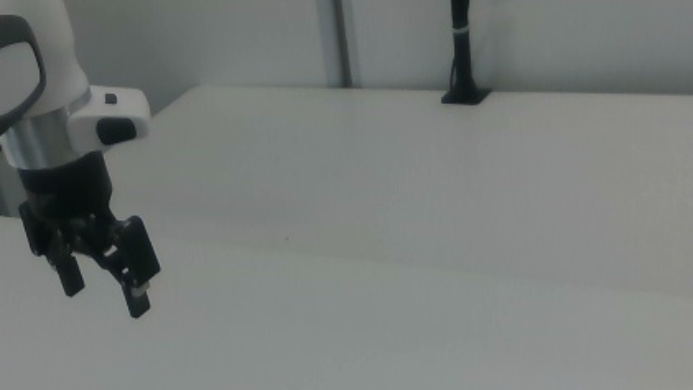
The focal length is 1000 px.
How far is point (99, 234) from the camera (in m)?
0.90
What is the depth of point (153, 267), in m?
0.91
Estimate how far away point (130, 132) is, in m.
0.85
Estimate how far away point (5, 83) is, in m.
0.74
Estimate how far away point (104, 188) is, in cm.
88.9
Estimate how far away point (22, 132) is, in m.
0.82
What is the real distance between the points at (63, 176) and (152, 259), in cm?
10.9
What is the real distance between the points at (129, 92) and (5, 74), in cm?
15.0
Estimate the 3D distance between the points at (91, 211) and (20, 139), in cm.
9.1
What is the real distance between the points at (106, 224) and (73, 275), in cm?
11.8
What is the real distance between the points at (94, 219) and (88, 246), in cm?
2.9
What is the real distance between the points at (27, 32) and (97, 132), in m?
0.11
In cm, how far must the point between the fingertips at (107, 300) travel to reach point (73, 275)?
4.7
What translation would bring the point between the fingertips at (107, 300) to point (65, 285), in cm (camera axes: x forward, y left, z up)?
1.2, 4.4, 1.5
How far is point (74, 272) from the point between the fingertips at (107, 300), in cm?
4.8
